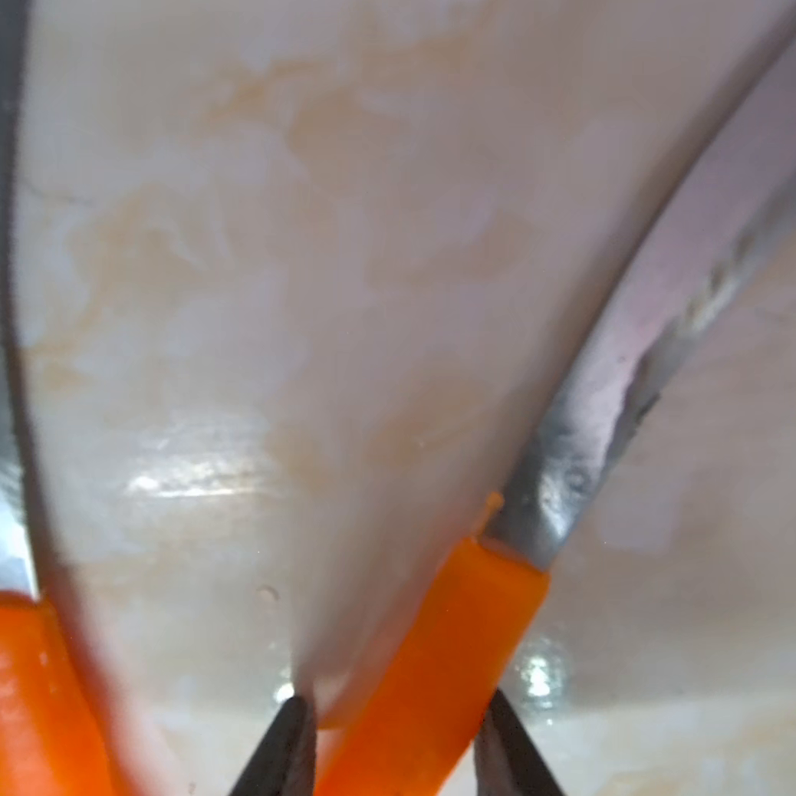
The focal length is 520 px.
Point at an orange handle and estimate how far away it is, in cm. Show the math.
Pixel: (403, 746)
Endpoints: (365, 708), (460, 757)
Span in pixels = sqrt((460 - 365)^2 + (757 - 708)^2) = 107 px
Real span: about 1.7 cm
Distance = focal length * real span / span in pixels = 520 * 1.7 / 107 = 8.3 cm
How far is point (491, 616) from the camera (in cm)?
7.8
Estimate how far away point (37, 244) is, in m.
0.06
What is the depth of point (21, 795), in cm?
8.9
